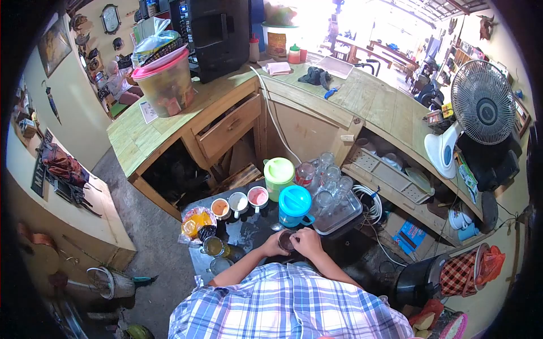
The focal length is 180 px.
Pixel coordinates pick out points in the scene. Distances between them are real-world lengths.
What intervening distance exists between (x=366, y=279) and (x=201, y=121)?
1.798 meters

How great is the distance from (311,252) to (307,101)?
0.658 meters

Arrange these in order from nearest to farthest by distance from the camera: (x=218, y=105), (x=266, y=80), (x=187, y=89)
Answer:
(x=187, y=89), (x=218, y=105), (x=266, y=80)

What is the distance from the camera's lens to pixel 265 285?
0.875 feet

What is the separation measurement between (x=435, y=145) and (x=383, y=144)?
0.345 m

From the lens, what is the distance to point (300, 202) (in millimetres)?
562

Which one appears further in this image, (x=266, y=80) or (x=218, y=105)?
(x=266, y=80)

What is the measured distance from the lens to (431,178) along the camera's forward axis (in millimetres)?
755

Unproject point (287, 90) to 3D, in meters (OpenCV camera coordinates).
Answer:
(0.062, -0.375, 0.820)

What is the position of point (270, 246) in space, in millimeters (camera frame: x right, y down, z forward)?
(-14, 286, 570)

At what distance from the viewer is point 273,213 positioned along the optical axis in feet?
2.448

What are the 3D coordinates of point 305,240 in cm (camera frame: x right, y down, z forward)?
(9.2, 22.8, 48.9)

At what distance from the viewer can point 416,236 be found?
1021 millimetres

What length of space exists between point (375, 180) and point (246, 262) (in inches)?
31.46

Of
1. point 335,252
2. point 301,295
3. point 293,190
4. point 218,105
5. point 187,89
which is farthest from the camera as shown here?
point 335,252

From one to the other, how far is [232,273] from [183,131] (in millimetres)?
567

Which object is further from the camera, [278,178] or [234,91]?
[234,91]

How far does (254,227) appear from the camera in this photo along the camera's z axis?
0.711 meters

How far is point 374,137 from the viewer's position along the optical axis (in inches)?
35.09

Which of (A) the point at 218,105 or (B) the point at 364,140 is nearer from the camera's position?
(A) the point at 218,105

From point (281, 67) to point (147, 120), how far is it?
28.75 inches

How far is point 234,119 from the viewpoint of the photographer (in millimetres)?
828

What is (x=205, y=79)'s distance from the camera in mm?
771
